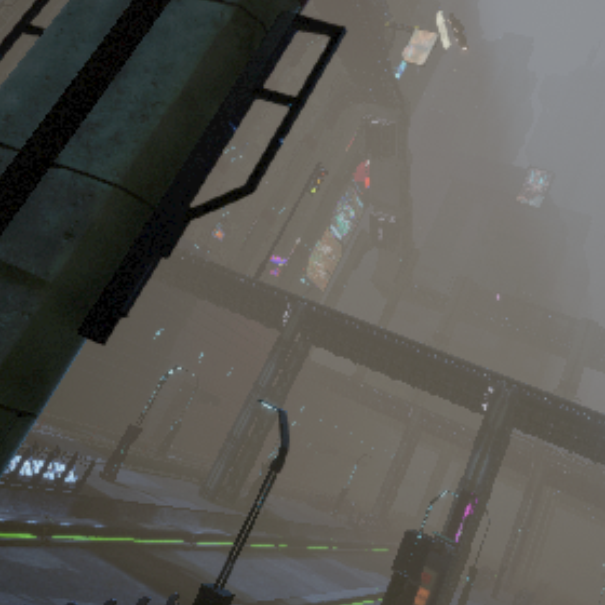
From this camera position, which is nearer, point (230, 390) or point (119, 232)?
point (119, 232)

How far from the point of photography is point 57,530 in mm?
27273

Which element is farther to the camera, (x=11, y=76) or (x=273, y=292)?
(x=273, y=292)

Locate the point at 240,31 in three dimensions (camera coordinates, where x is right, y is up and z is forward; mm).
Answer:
(-573, 2551, 6352)

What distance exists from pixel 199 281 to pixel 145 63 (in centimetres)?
4114

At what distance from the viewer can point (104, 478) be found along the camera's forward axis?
35376 mm

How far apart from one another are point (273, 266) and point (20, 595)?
59.3 meters

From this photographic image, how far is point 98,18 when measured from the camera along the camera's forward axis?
22.6 ft

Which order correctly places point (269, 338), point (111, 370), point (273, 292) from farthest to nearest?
point (269, 338), point (111, 370), point (273, 292)

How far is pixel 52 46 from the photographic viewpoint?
6940 mm

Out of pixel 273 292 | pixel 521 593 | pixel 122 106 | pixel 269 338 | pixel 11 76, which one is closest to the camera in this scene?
pixel 122 106

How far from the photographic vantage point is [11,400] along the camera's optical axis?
595 centimetres

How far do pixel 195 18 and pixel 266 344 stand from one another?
6328 cm

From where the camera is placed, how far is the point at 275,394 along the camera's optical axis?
4614 cm

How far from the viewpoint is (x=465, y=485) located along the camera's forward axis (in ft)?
124

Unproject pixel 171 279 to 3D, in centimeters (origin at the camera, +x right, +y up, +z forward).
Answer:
(-820, 194, 4846)

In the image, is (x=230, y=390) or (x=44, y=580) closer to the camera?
(x=44, y=580)

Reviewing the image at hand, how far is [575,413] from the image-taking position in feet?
118

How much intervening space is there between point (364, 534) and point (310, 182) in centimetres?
3252

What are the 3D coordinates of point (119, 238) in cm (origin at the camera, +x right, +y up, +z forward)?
(-145, 58, 610)

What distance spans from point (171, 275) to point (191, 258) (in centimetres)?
169

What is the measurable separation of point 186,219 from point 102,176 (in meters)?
0.78

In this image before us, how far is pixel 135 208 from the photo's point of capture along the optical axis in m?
6.12
